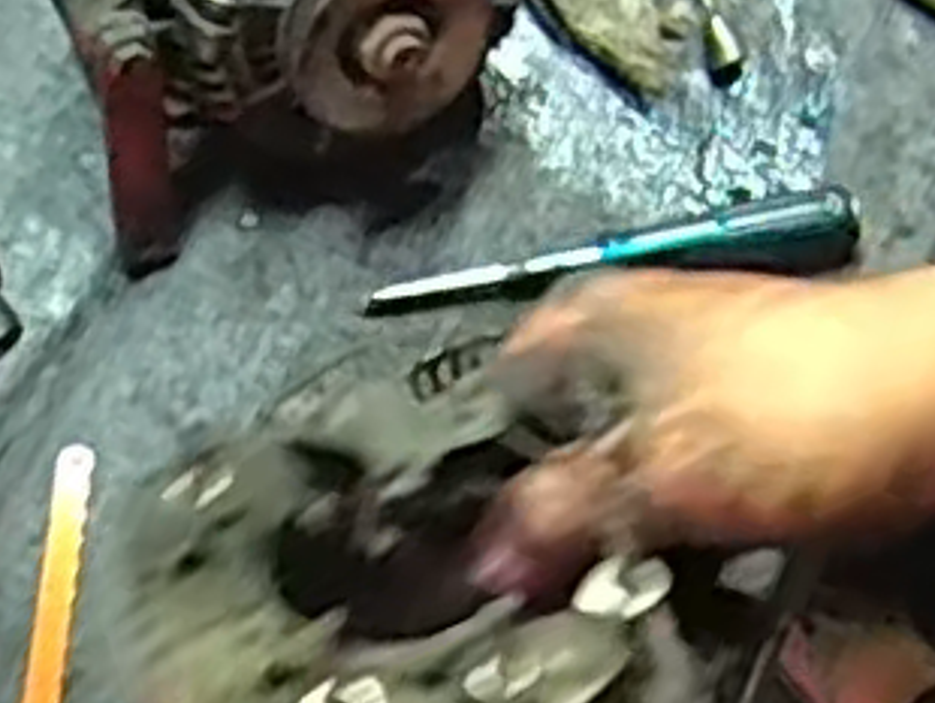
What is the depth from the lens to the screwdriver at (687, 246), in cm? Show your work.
Edges: (374, 289), (861, 237)
Real size across the view ≈ 19.6 cm
Size in the image = √((861 − 374)² + (289 − 237)²) = 490 px
Focal length ≈ 1740 px
Distance from the camera = focal length × real size / size in the image = 1740 × 19.6 / 490 = 69.6 cm
